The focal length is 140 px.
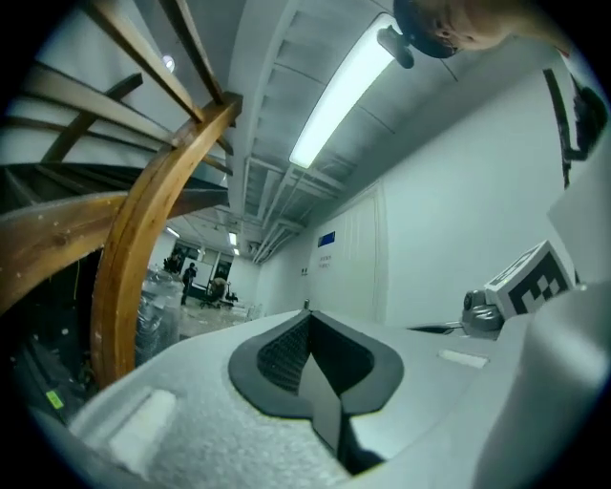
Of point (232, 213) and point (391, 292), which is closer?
point (391, 292)

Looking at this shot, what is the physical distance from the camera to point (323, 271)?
1353mm

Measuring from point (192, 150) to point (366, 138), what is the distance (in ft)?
4.184

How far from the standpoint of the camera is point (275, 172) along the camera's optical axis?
1.324m

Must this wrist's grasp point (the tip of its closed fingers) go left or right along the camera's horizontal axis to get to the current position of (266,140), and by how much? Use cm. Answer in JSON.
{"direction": "left", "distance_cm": 39.0}

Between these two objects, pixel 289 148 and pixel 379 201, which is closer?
pixel 379 201

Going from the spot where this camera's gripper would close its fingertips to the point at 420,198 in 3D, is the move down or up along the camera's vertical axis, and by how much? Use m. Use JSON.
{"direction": "up", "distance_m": 0.301}

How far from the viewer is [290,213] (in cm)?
227.9

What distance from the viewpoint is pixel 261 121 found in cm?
101.6

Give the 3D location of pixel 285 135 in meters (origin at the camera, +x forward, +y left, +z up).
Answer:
(1.128, 0.186, 0.957)

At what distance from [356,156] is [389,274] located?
3.680 feet

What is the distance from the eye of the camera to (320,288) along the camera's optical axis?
50.88 inches

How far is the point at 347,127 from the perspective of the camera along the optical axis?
0.986 meters

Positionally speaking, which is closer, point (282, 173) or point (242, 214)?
point (282, 173)

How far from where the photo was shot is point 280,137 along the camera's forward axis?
1.153 m

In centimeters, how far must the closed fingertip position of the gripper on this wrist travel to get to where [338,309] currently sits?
103.7

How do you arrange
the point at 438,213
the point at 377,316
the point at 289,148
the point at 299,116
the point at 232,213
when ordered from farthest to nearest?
the point at 232,213, the point at 289,148, the point at 299,116, the point at 377,316, the point at 438,213

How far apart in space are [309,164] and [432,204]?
90.5 centimetres

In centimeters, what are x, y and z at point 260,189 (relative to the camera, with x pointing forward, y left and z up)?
(198.1, 67.5, 74.7)

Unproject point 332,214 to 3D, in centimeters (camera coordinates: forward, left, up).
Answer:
(154.6, -28.6, 28.9)

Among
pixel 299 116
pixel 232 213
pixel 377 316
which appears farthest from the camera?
pixel 232 213

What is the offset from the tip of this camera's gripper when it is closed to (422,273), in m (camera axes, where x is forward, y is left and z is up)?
(0.466, -0.549, -0.105)

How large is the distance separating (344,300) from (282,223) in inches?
59.84

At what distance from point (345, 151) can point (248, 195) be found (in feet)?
5.176

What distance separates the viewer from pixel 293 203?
2051mm

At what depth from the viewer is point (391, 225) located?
0.836 meters

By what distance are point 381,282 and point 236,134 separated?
151.7 cm
